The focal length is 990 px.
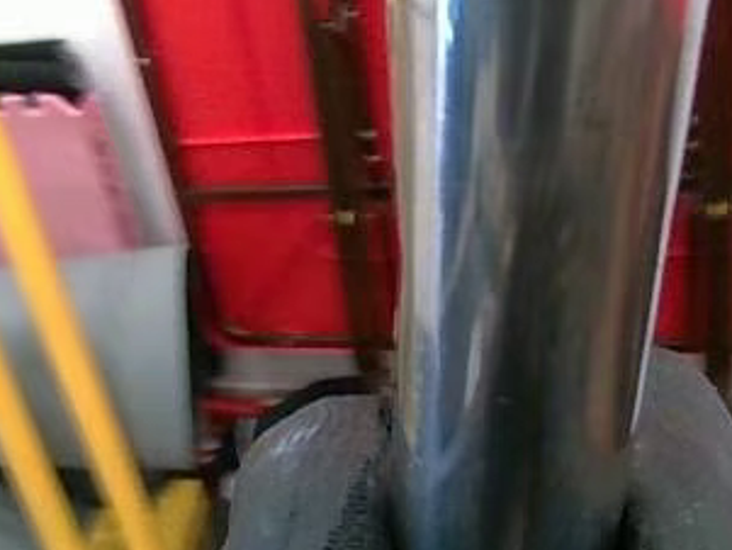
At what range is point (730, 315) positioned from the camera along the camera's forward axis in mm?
1036

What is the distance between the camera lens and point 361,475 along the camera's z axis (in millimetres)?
72

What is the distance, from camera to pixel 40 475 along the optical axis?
1067 millimetres

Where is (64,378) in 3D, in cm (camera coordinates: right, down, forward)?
(-31.1, 10.6, 103.4)

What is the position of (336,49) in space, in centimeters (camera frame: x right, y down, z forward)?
(-2.9, -22.4, 98.7)

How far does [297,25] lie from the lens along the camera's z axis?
3.426ft

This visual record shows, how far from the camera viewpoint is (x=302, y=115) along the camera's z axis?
3.602ft

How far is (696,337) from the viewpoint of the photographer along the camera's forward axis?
3.594ft

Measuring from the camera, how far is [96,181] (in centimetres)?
119.4

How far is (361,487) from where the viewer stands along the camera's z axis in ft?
0.23

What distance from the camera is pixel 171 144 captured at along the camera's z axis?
114.6 cm

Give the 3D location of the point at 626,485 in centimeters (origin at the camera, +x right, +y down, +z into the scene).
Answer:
(1.8, 1.5, 7.1)
